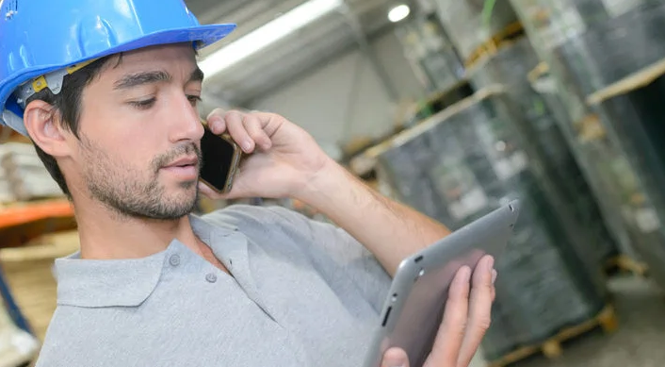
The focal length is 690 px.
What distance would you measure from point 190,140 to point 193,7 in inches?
297

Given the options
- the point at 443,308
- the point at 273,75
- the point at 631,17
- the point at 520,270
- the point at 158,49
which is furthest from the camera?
the point at 273,75

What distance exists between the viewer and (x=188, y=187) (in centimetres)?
140

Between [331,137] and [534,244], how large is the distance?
12.7 meters

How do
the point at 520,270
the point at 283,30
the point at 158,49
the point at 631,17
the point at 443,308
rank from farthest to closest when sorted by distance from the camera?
the point at 283,30 → the point at 520,270 → the point at 631,17 → the point at 158,49 → the point at 443,308

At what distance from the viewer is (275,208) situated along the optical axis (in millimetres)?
1762

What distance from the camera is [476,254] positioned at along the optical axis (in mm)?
1246

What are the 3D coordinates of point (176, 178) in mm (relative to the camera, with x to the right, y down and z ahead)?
(-315, -9, 1386)

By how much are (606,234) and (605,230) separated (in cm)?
5

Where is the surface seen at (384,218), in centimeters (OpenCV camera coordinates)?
(12, 8, 162)

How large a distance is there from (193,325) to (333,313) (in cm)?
31

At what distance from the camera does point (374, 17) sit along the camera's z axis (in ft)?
52.0

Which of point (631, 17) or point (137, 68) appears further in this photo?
point (631, 17)

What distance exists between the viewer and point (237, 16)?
382 inches

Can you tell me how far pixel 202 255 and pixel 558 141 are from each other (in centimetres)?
461

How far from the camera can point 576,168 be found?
5.69 meters

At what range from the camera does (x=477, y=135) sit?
182 inches

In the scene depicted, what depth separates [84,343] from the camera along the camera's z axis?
121 cm

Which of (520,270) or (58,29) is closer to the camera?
(58,29)

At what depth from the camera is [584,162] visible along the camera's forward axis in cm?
469

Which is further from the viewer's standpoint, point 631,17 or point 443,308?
point 631,17

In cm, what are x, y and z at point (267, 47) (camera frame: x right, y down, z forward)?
(-121, -250, 1274)

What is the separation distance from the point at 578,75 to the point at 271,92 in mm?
13858
